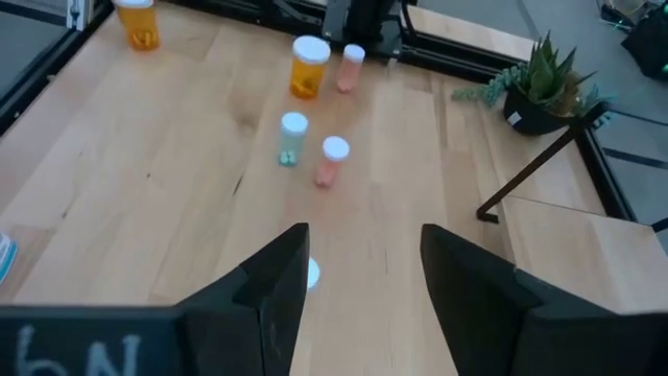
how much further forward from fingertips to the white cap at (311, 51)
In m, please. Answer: 0.340
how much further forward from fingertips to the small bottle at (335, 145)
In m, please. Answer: 0.232
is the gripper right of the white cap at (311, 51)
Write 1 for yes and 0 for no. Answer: 1
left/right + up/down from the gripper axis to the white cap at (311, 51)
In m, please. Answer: left: 0.038; up: 0.065
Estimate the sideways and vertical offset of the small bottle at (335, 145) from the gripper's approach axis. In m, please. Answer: left: 0.010; down: 0.024
